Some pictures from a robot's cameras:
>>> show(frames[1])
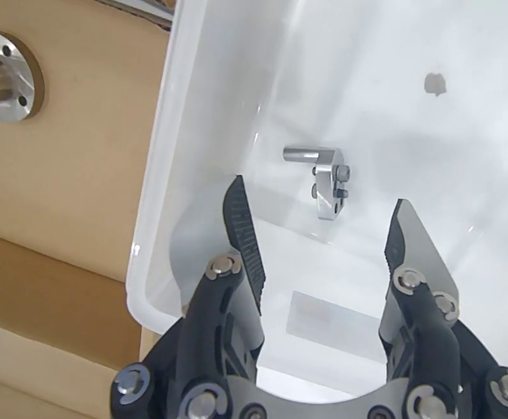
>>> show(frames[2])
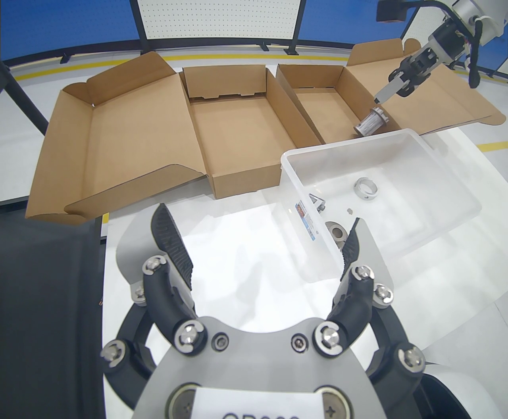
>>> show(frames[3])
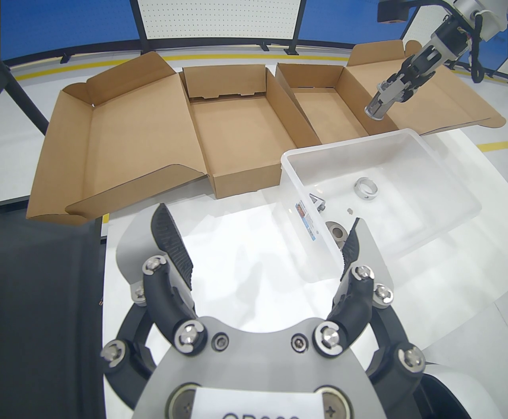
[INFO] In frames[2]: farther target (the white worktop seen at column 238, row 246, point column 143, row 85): point column 143, row 85
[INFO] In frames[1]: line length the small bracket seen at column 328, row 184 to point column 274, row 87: 6.3 centimeters
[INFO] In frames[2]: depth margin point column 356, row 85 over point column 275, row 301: 21.1 centimeters
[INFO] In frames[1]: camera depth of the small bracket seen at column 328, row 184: 16.6 centimeters
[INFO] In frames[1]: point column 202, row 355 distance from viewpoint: 7.6 centimeters
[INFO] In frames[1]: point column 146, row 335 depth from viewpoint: 20.6 centimeters
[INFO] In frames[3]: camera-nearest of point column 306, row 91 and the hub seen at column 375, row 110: the hub seen at column 375, row 110
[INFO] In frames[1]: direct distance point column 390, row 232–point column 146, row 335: 16.8 centimeters
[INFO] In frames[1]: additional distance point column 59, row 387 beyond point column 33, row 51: 11.3 centimeters
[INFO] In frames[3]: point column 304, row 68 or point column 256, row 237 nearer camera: point column 256, row 237
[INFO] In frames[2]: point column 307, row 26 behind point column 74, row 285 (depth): 133.7 centimeters
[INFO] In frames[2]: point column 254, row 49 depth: 163.1 centimeters
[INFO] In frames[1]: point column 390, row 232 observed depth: 11.1 centimeters
